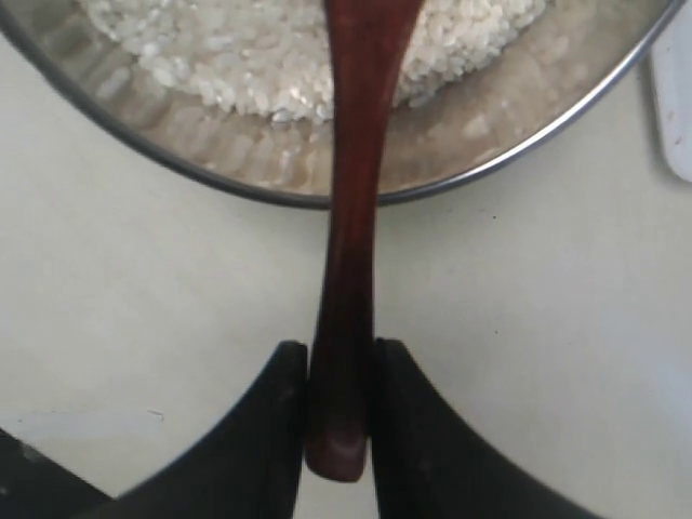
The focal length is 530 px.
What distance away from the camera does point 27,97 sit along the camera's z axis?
0.522 feet

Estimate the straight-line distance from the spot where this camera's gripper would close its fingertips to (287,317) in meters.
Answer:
0.12

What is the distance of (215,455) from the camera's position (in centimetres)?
7.3

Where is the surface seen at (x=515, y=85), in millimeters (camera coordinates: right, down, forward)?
(43, -38, 134)

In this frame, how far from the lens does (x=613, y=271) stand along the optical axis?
0.849 feet

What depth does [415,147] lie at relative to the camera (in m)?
0.14

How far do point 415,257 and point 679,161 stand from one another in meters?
0.11

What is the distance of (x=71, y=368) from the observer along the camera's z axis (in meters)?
0.23

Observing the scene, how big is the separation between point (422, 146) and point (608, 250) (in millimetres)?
155

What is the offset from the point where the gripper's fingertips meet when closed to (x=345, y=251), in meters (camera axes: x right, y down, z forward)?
(0.001, -0.029, -0.022)

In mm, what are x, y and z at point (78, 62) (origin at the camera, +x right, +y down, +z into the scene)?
(-51, -33, 103)

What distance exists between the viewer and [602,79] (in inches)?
4.61

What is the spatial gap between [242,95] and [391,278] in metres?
0.13

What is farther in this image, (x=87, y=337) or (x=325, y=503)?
(x=325, y=503)

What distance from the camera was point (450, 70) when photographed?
0.443 ft

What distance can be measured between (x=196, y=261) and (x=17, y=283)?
0.209 feet

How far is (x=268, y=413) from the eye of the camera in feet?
0.28

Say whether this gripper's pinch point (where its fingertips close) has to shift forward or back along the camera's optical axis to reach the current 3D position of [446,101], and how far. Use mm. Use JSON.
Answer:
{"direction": "forward", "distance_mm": 19}

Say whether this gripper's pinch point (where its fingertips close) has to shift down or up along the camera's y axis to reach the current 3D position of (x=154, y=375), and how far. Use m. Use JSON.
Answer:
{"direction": "down", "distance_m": 0.031}

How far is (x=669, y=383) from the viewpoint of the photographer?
332 millimetres

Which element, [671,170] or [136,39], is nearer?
[136,39]

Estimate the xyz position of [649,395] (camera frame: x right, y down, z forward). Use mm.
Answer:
(190, 99, 335)

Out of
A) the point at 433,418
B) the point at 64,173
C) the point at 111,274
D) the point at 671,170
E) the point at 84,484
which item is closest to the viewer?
the point at 433,418

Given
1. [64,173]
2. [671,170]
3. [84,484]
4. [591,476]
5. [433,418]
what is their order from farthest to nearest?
1. [591,476]
2. [84,484]
3. [671,170]
4. [64,173]
5. [433,418]

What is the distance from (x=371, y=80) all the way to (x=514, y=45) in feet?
0.21

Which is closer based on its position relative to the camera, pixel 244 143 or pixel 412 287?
pixel 244 143

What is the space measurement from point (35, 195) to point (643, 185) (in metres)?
0.23
